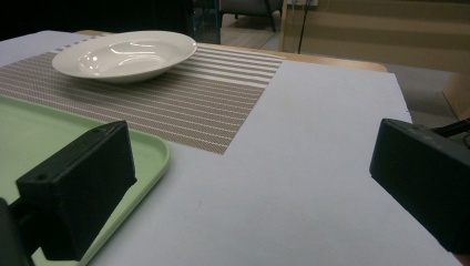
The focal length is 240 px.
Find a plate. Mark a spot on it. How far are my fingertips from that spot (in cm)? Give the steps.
Where the fingertips would meet: pixel (253, 147), depth ≈ 11.2 cm
Plate: pixel (125, 52), depth ≈ 43.7 cm
Forward = object depth - fingertip depth = 43.7 - 11.2 = 32.5 cm
Right of the fingertips ≈ -20.7 cm
Down from the fingertips ≈ -15.3 cm
Total distance = √(forward² + right² + down²) = √(32.5² + (-20.7)² + (-15.3)²) = 41.5 cm
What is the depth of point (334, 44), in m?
1.416
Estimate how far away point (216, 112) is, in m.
0.299
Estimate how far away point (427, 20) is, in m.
1.226
